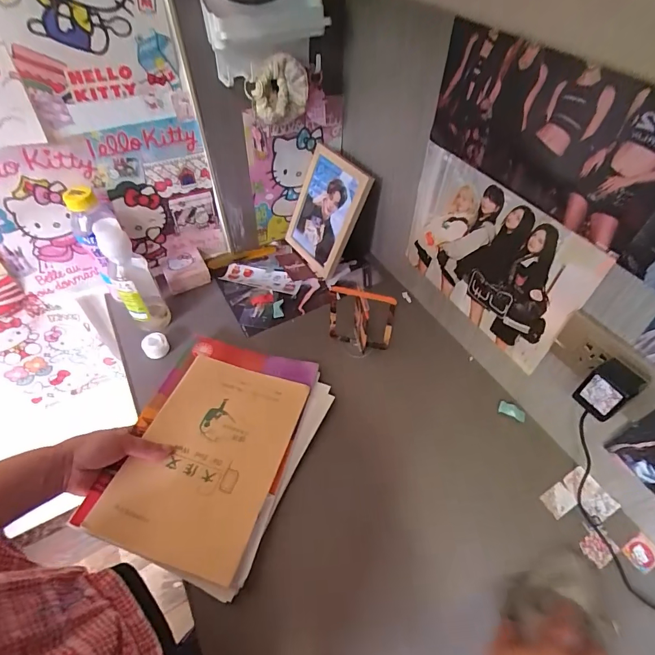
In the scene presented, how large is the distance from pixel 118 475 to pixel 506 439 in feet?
1.715

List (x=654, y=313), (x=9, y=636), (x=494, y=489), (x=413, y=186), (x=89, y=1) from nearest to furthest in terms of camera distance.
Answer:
(x=9, y=636) < (x=654, y=313) < (x=89, y=1) < (x=494, y=489) < (x=413, y=186)

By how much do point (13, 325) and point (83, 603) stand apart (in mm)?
581

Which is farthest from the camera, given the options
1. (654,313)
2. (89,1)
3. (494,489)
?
(494,489)

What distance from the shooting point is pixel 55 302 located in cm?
67.0

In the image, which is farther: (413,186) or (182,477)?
(413,186)

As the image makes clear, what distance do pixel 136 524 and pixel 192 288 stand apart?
0.400m

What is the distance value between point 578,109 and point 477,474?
454 millimetres

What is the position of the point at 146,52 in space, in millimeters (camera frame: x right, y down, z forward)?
(-218, -331, 468)

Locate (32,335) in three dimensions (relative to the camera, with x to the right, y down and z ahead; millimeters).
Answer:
(-522, 14, 688)

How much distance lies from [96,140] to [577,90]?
57.2cm

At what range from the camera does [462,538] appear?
510mm

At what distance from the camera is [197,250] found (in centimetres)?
72.4

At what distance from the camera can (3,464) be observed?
41.5cm

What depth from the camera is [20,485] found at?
417 mm

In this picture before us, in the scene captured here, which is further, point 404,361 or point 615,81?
point 404,361

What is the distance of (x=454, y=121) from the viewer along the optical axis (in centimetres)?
47.8

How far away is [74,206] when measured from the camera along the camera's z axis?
0.543 metres

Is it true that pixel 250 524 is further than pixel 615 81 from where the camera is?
Yes

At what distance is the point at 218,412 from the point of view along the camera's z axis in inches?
21.79

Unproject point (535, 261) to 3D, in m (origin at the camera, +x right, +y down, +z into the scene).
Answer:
(0.242, -0.077, 0.453)

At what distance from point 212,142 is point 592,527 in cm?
75.0

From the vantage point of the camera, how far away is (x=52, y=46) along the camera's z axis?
1.394 ft
